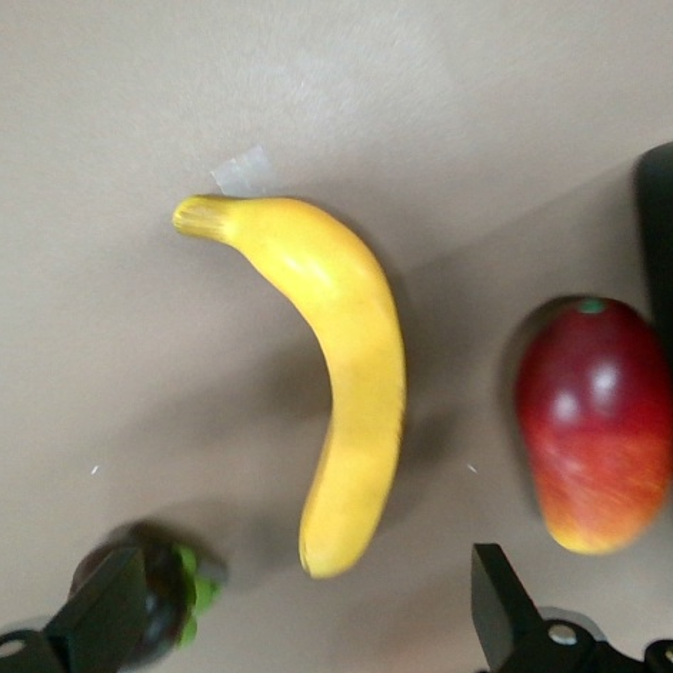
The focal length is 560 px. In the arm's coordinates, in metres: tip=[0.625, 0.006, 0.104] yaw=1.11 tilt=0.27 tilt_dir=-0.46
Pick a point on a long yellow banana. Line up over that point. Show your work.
Long yellow banana: pixel (307, 253)
Spot straight below the gripper: (323, 397)
Offset right in the image ~ -0.003 m
Offset up in the image ~ 0.074 m
Image right, in the arm's axes = (cos(yaw), sin(yaw)) = (cos(1.11), sin(1.11)) = (0.445, 0.896)
Image up, in the arm's axes = (-sin(yaw), cos(yaw)) = (-0.896, 0.445)
Move = offset right * image right + offset up * image up = -0.003 * (0.445, 0.896) + 0.074 * (-0.896, 0.445) = (-0.068, 0.030) m
Target = tip + move = (0.625, 0.006) + (-0.068, 0.030) = (0.557, 0.036) m
Length of the move = sqrt((-0.068)**2 + 0.030**2) = 0.074 m
Lined up to begin with (within 0.02 m)? 0.074 >= 0.02, so no
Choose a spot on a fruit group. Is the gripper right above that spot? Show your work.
Fruit group: pixel (593, 379)
Spot straight below the gripper: (323, 397)
Offset right in the image ~ 0.107 m
Offset up in the image ~ 0.027 m
Image right, in the arm's axes = (cos(yaw), sin(yaw)) = (cos(1.11), sin(1.11)) = (0.445, 0.896)
Image up, in the arm's axes = (-sin(yaw), cos(yaw)) = (-0.896, 0.445)
Move = offset right * image right + offset up * image up = 0.107 * (0.445, 0.896) + 0.027 * (-0.896, 0.445) = (0.023, 0.108) m
Target = tip + move = (0.625, 0.006) + (0.023, 0.108) = (0.648, 0.114) m
Length of the move = sqrt(0.023**2 + 0.108**2) = 0.110 m
Lined up (within 0.02 m)? 0.110 >= 0.02, so no
